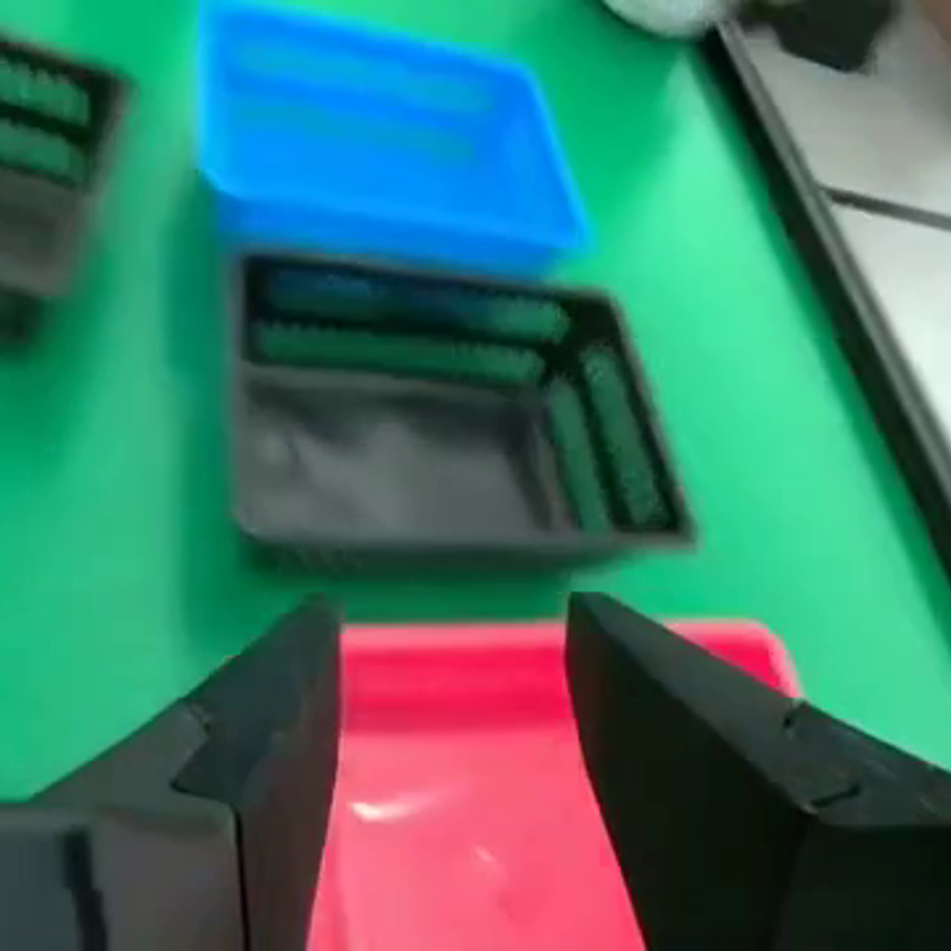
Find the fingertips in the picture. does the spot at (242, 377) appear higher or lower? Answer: higher
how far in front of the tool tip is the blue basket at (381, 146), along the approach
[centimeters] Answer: 33.0
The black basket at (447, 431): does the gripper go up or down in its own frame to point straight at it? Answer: down
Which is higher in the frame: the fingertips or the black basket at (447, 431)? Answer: the black basket at (447, 431)
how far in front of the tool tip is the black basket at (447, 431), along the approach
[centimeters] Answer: 22.0
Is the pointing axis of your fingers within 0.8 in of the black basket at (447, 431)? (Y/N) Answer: N
